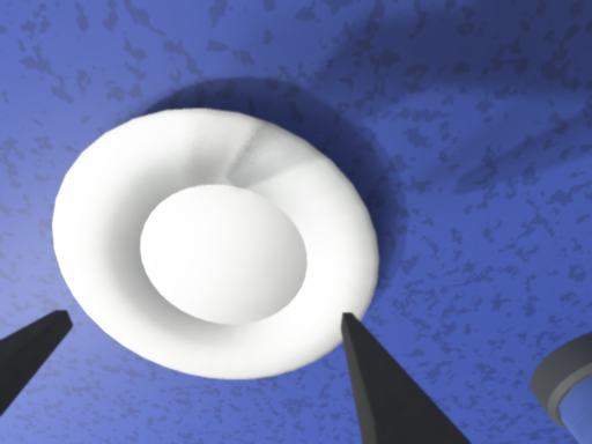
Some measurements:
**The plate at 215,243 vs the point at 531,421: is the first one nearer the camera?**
Yes

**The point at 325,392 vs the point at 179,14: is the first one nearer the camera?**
No

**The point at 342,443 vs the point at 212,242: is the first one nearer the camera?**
No

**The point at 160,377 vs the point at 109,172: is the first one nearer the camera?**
No

